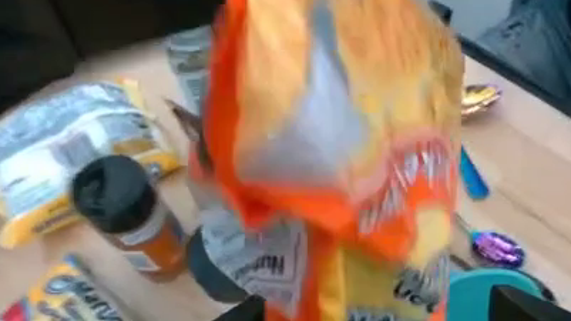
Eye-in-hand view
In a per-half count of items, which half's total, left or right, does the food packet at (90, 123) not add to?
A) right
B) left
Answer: A
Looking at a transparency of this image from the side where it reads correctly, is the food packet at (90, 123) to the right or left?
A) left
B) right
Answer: A
